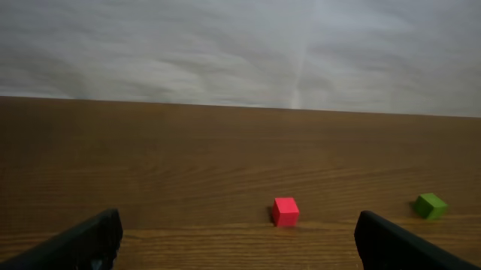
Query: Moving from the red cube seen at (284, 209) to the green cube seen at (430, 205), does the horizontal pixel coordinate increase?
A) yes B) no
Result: A
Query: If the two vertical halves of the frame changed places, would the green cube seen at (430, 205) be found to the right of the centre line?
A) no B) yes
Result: A
